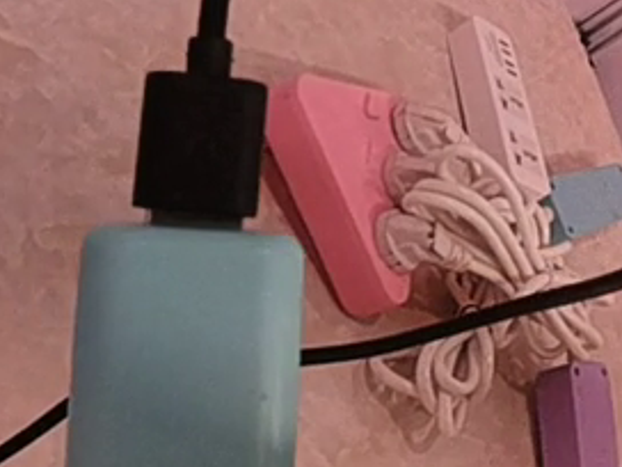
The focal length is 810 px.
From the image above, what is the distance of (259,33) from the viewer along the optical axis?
49.2 cm

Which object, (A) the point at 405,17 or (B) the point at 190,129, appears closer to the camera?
(B) the point at 190,129

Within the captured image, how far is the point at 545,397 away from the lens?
0.517 metres

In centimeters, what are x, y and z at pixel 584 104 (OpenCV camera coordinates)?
(27.7, -12.4, 77.9)

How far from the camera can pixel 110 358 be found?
0.084 meters

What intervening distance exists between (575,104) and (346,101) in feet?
1.315

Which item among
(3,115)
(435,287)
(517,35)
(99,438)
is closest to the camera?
(99,438)

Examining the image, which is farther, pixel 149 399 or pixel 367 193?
pixel 367 193

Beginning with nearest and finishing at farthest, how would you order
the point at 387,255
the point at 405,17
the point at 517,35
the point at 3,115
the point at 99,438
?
the point at 99,438 → the point at 3,115 → the point at 387,255 → the point at 405,17 → the point at 517,35

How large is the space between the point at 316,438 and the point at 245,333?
33.2cm

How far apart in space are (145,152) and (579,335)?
1.444 ft

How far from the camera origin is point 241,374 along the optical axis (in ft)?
0.285

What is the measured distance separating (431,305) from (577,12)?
0.553 m

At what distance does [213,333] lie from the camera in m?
0.087

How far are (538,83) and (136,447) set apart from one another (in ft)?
2.306

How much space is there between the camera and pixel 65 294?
343mm

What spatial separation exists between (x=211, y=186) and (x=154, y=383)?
0.024m

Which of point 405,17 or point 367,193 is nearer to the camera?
point 367,193

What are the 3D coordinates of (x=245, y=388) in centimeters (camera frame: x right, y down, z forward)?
(-0.7, 1.7, 8.7)

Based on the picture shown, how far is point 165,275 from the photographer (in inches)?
3.38

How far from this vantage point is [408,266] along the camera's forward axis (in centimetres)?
43.8

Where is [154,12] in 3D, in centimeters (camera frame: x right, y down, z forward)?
(-8.8, -12.5, 44.1)

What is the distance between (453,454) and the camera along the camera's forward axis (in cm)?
46.7
